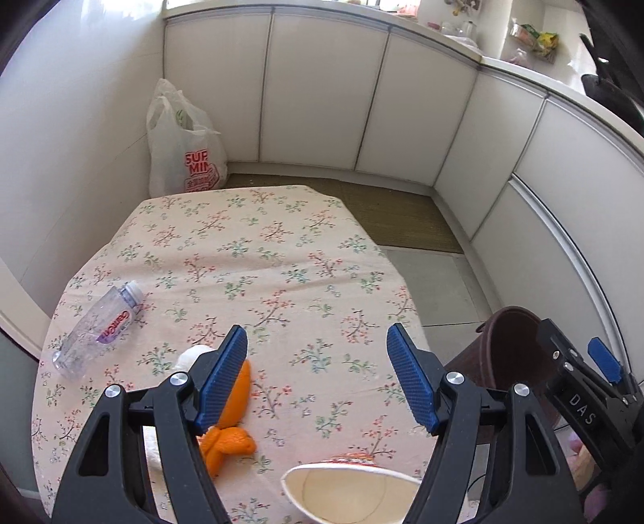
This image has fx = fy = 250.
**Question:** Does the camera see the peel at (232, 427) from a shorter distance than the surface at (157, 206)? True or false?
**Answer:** True.

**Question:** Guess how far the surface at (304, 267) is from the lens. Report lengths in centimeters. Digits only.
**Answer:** 38.3

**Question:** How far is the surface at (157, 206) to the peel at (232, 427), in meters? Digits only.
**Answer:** 0.447

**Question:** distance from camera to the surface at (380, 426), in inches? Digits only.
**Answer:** 9.5

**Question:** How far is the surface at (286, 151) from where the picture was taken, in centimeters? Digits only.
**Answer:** 92.1

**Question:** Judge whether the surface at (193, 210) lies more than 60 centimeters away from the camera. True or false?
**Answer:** False.

